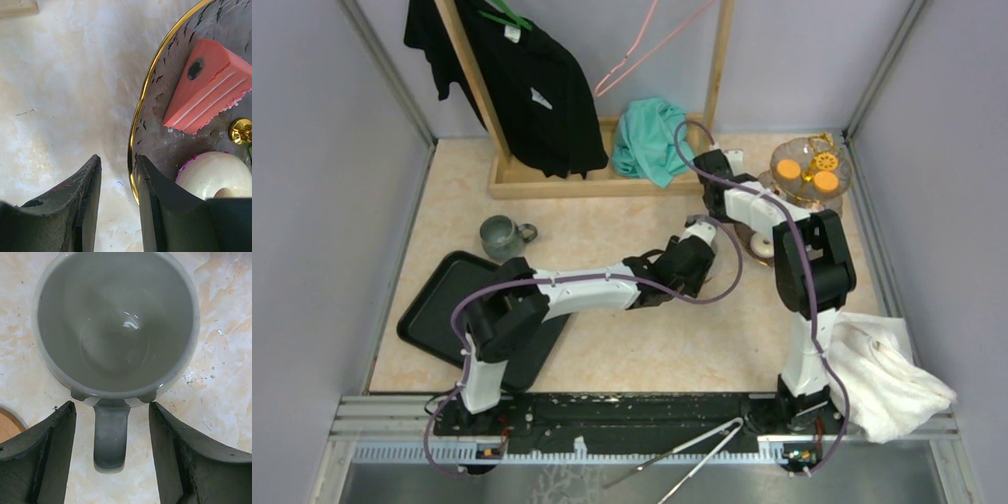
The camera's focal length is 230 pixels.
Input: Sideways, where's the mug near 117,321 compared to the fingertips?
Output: 4 millimetres to the right.
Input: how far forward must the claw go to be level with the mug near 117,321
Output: Roughly 60 millimetres.
